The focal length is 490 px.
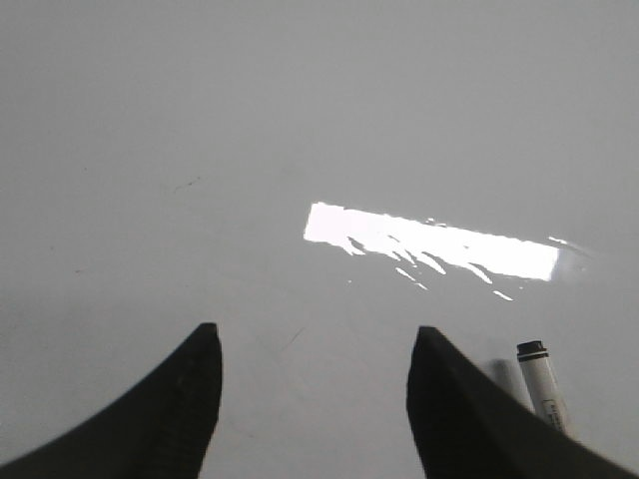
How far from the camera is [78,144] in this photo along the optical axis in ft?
0.893

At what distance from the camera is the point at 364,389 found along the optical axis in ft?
0.832

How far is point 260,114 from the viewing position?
303 mm

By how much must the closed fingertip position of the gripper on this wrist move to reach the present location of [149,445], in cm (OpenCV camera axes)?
(-2.3, -0.2, -4.9)

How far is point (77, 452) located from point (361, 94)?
29.0 cm

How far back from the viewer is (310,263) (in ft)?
0.897

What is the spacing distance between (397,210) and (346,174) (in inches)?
1.49

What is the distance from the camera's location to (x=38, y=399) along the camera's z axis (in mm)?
224

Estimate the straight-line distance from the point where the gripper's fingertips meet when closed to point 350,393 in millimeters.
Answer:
147

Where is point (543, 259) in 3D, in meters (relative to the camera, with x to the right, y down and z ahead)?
(0.138, 0.025, 0.307)

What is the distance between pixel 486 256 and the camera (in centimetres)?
29.9

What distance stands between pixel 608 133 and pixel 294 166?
236 mm

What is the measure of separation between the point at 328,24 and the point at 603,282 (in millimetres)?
246

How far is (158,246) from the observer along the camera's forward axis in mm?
260

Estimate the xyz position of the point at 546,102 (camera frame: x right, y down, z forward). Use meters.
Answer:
(0.163, -0.085, 0.358)

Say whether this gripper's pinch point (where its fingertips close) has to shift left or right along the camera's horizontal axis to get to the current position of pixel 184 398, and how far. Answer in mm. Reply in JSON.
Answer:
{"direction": "left", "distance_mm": 22}

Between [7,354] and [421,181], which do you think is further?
[421,181]

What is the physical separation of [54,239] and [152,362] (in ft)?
0.263

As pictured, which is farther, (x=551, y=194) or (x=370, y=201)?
(x=551, y=194)

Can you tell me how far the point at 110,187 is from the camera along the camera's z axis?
26.7cm

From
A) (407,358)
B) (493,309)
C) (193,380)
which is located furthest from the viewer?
(493,309)

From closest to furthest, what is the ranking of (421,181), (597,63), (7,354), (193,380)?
(193,380) → (7,354) → (421,181) → (597,63)

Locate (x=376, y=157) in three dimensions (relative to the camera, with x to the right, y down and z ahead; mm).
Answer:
(36, -39, 309)

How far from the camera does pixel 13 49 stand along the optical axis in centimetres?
28.5

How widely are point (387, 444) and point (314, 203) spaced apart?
0.438ft

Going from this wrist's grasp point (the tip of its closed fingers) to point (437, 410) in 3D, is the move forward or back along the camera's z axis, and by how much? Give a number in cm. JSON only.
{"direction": "back", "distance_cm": 2.2}
